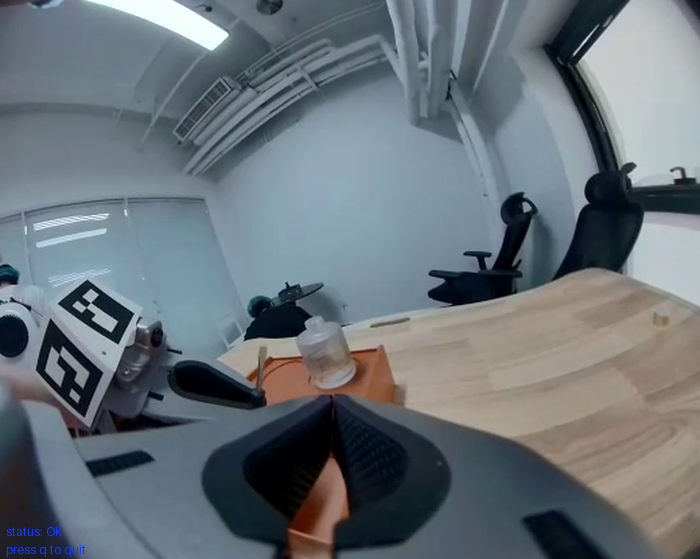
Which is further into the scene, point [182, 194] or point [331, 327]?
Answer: Point [182, 194]
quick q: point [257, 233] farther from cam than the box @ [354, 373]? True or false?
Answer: True
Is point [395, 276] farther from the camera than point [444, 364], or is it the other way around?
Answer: Point [395, 276]
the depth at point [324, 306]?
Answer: Roughly 7.9 ft
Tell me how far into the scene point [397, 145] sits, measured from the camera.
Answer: Roughly 5.9 ft
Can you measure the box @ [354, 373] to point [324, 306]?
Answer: Roughly 7.1 ft
